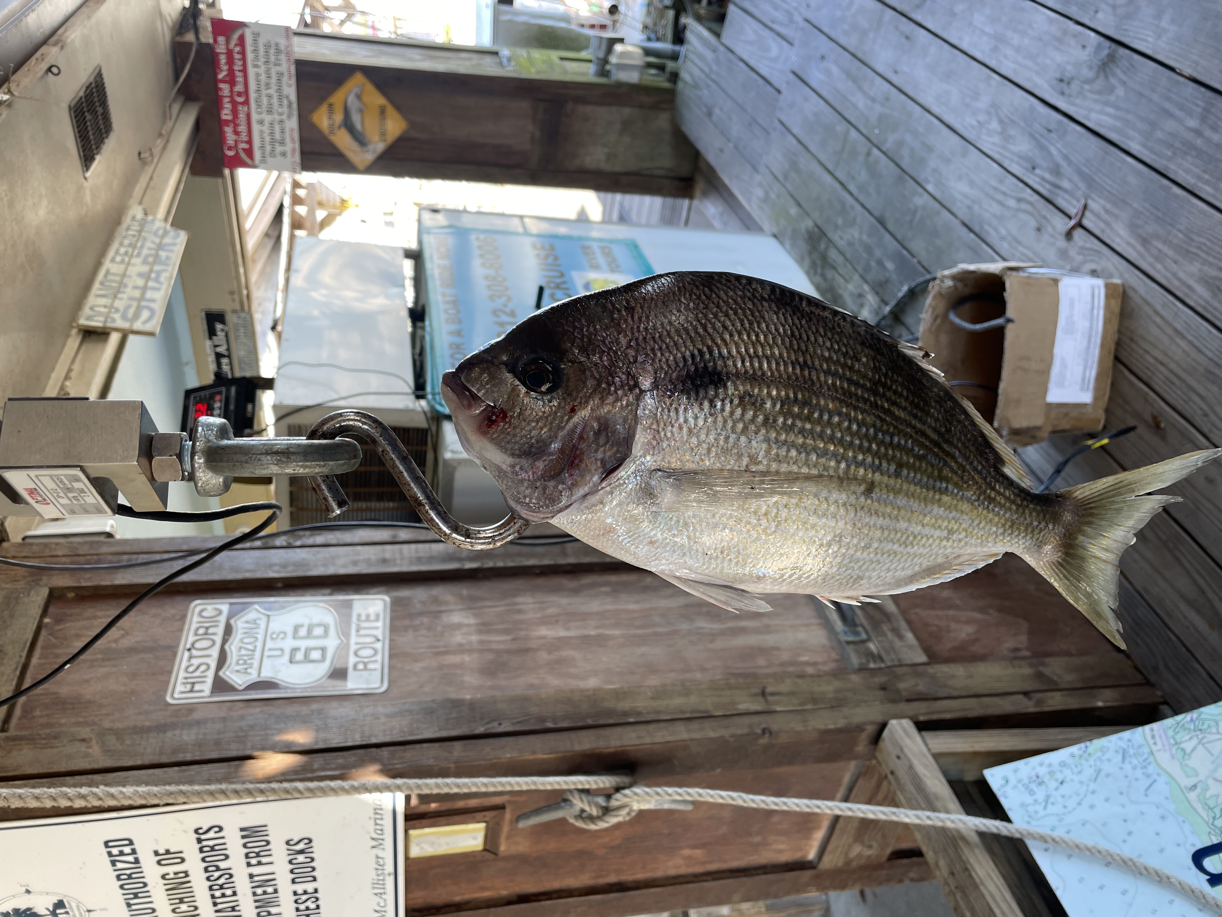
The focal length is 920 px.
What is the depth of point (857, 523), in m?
0.618
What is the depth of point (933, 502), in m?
0.642
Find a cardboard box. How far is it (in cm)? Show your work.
Location: (1025, 347)
Endpoints: (930, 293), (1109, 389)
Size in the image = sqrt((1109 - 930)**2 + (389 - 293)**2) = 203 px
Actual size ~ 30.0 cm
Depth = focal length * actual size / size in the image = 920 * 30.0 / 203 = 136.0 cm
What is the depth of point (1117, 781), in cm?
103.5
